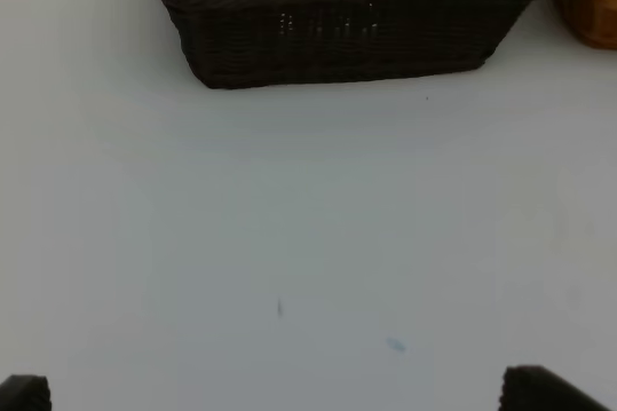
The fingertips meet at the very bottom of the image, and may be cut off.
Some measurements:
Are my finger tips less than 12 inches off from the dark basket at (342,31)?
no

